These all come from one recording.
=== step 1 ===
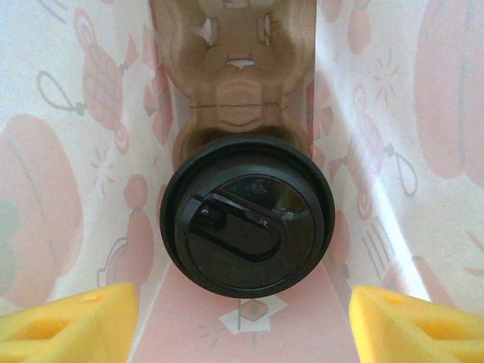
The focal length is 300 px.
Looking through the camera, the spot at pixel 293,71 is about 211 millimeters away.
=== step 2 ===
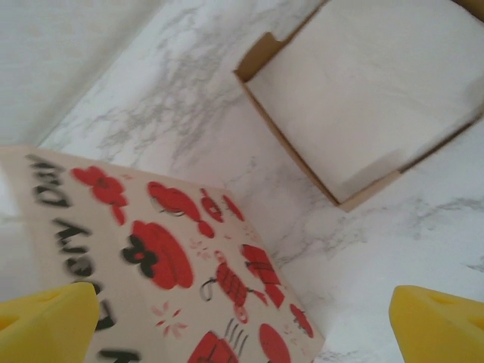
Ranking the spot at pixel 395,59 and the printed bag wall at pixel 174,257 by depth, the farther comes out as the spot at pixel 395,59.
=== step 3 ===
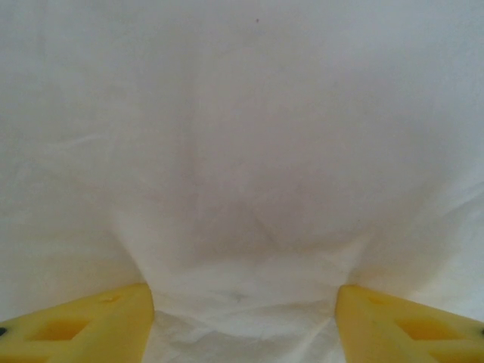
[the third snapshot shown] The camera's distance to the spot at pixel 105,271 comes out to 82 millimeters.
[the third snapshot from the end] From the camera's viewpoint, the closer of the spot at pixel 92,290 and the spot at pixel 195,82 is the spot at pixel 92,290.
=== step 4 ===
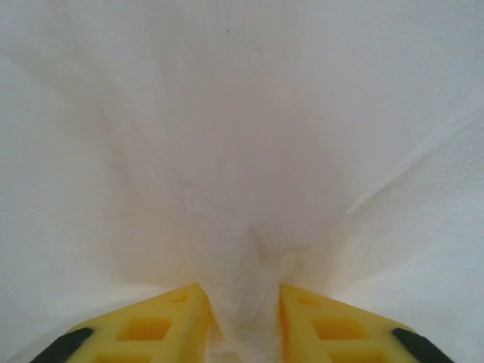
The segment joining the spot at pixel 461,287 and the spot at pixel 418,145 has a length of 53 millimeters.
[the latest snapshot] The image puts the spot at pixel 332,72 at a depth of 72 millimeters.
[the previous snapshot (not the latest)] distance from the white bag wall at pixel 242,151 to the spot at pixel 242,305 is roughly 46 millimeters
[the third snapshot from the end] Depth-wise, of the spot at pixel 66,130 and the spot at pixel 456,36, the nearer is the spot at pixel 456,36.
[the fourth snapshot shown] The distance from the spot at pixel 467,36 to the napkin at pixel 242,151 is 60 millimeters.
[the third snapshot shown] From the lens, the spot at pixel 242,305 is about 87 millimeters away.
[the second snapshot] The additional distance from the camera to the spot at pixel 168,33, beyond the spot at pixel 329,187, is 190 millimeters.
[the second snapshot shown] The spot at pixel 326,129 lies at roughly 324 millimeters from the camera.
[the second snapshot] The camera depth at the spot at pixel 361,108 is 308 millimeters.
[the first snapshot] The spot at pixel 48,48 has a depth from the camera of 94 millimeters.
